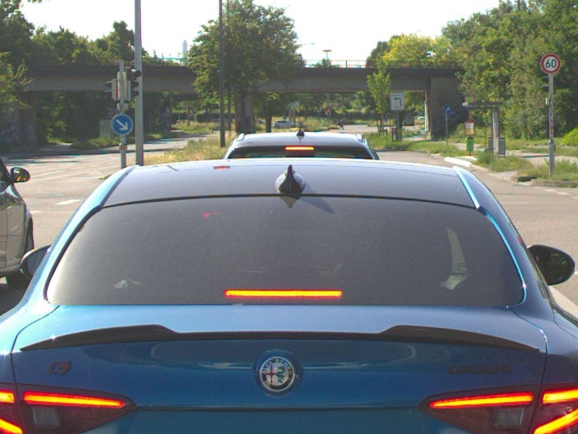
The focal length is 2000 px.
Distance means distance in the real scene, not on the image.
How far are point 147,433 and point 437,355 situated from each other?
0.69 meters

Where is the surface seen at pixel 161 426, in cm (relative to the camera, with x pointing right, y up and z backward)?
(-29, -47, -460)

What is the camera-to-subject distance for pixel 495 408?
15.1 feet

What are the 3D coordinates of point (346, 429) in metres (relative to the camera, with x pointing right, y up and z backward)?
(0.13, -0.48, -4.57)

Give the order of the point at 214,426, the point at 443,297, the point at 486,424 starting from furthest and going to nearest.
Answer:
the point at 443,297 → the point at 486,424 → the point at 214,426

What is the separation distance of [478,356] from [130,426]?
828 millimetres

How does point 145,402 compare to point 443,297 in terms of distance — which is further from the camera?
point 443,297

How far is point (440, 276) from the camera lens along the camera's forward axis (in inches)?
198

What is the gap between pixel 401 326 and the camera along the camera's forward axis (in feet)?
15.8

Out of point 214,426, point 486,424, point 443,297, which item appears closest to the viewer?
point 214,426

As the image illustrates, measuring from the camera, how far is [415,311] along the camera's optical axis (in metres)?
4.84

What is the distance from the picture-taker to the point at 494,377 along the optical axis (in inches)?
182

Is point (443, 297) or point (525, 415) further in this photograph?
point (443, 297)

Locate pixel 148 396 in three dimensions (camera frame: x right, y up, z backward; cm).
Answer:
(-32, -41, -459)

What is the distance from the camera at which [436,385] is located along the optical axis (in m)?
4.58

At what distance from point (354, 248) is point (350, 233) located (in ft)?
1.45

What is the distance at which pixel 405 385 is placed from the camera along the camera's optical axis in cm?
459

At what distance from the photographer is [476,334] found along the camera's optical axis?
4799 mm

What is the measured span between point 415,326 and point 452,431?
0.39 metres

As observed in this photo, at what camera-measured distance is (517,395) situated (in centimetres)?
464

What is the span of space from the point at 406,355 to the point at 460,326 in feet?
1.20

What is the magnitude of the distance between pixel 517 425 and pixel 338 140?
11.0 meters
